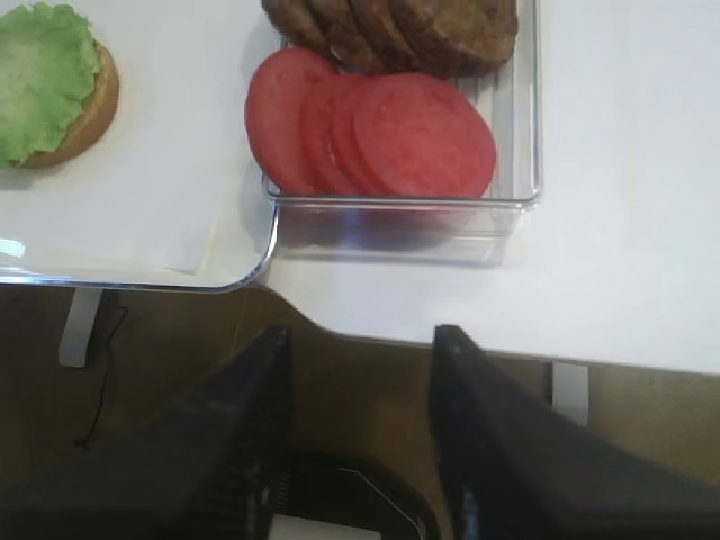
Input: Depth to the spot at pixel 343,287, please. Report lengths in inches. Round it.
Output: 12 inches.
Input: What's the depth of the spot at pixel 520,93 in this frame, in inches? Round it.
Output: 13 inches.
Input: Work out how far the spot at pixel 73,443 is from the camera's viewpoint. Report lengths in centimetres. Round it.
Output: 109 centimetres.
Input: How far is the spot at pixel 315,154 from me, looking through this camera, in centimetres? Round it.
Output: 27 centimetres.
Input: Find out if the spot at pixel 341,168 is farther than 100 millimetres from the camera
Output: Yes.
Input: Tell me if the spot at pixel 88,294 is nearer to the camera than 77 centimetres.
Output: No.
